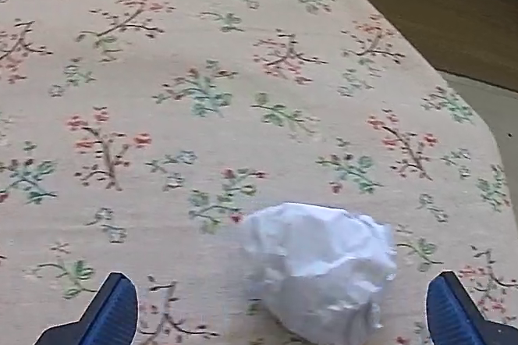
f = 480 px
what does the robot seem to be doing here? picking up crumpled paper
For a two-finger grasp, how wide is the crumpled white paper ball at (321, 282), in cm? Format: JSON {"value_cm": 6.9}
Compare the floral tablecloth at (35, 86) with the crumpled white paper ball at (321, 282): which one is closer to the camera? Format: JSON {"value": "crumpled white paper ball"}
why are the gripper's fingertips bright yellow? they aren't yellow, the fingertips are blue.
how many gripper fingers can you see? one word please two
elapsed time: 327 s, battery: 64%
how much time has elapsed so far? 327 seconds
